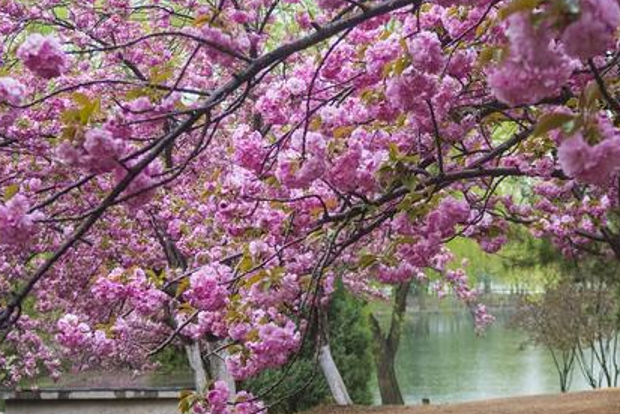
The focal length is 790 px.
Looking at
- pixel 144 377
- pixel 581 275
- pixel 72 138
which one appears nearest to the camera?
pixel 72 138

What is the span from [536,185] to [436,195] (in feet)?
12.6

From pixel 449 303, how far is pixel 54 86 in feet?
101

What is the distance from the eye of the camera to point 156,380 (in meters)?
12.4

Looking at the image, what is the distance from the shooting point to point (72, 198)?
6.87 m

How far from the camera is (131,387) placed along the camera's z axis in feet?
35.7

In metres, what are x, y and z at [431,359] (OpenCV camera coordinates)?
(3.63, 4.55, 23.20)

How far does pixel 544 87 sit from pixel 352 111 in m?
2.14

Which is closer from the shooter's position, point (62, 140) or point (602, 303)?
point (62, 140)

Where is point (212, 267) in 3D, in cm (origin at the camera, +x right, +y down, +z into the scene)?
(-43, 27, 355)

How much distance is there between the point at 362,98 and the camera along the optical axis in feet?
10.4

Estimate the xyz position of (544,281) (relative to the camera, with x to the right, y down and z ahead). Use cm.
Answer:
(510, 162, 1681)

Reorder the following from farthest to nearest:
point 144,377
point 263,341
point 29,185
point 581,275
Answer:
point 144,377, point 581,275, point 29,185, point 263,341

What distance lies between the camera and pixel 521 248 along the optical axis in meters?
9.61

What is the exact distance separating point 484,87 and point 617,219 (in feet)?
15.2

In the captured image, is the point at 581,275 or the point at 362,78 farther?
the point at 581,275

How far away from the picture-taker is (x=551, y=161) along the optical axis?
4117 mm

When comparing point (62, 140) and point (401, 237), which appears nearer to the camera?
point (62, 140)

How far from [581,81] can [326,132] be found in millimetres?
1180

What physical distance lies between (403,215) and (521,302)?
14178 millimetres

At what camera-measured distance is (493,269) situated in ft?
65.7

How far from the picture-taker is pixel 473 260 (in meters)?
19.5

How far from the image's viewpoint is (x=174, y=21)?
8.88 m
